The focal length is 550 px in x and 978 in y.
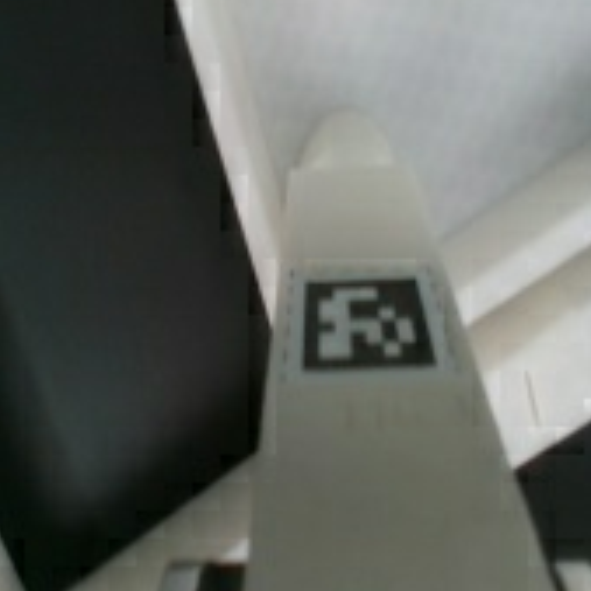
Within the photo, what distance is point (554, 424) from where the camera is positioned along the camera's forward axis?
0.529 feet

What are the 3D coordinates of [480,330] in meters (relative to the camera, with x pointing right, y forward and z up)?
(0.055, 0.161, -0.006)

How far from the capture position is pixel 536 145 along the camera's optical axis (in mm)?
169

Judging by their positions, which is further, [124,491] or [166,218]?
[124,491]

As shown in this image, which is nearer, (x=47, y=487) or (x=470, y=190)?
(x=470, y=190)

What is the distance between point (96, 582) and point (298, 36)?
0.134m

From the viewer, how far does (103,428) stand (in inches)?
7.83

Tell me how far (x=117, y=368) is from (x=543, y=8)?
0.496ft

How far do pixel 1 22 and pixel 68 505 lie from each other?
0.312ft

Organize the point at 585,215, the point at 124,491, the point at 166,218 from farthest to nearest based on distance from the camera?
1. the point at 124,491
2. the point at 166,218
3. the point at 585,215

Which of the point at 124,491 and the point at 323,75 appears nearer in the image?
the point at 323,75

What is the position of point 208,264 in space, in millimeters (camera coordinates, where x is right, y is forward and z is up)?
(-28, 183, 6)

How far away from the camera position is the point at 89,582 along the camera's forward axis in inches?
8.33

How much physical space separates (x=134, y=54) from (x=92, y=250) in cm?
3.9

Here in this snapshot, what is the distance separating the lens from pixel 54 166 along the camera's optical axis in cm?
18.0

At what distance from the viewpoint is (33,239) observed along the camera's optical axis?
7.31 inches

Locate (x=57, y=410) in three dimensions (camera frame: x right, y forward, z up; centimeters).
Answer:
(-8.2, 19.9, -2.3)

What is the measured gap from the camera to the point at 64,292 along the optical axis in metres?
0.189

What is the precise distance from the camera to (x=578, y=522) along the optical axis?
0.640 ft

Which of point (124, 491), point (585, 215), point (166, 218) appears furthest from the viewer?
point (124, 491)

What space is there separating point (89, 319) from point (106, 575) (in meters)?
0.056

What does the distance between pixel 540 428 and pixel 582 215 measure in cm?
3.8

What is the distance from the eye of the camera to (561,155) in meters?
0.169
